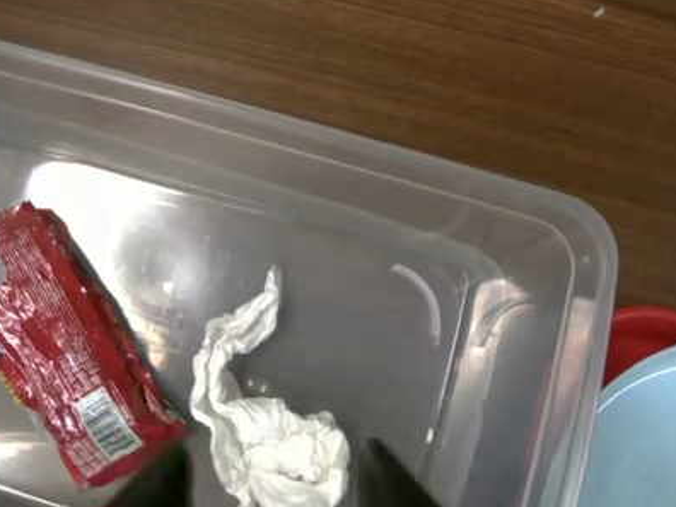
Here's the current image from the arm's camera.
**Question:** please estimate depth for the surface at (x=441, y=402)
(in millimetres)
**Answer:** ~259 millimetres

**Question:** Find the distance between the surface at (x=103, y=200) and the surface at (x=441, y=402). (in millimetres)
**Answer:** ~187 millimetres

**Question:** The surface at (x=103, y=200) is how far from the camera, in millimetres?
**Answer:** ~261 millimetres

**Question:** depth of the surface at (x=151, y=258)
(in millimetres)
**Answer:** ~260 millimetres

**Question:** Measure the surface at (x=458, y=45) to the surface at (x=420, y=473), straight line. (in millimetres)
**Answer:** ~209 millimetres

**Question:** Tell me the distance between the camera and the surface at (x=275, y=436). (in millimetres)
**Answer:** ~229 millimetres

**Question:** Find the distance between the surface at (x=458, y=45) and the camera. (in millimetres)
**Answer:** ~290 millimetres

